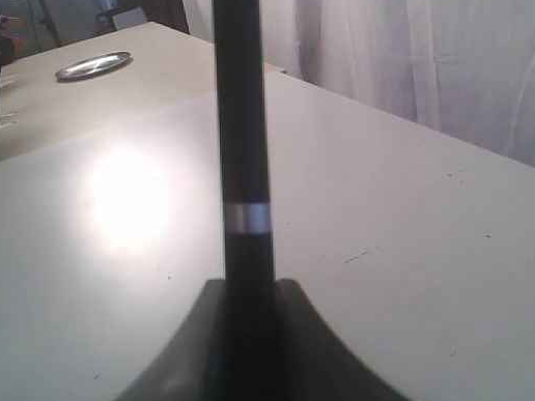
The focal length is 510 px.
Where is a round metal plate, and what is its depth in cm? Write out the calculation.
Position in the image: (95, 65)
Edges: (56, 77), (130, 56)
Apparent size = sqrt((130 - 56)^2 + (77 - 56)^2) = 77 px
Real size ≈ 24.1 cm
Depth = focal length * real size / apparent size = 510 * 24.1 / 77 = 159.6 cm
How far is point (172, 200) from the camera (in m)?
0.732
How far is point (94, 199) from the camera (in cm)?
79.3
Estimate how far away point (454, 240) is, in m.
0.519
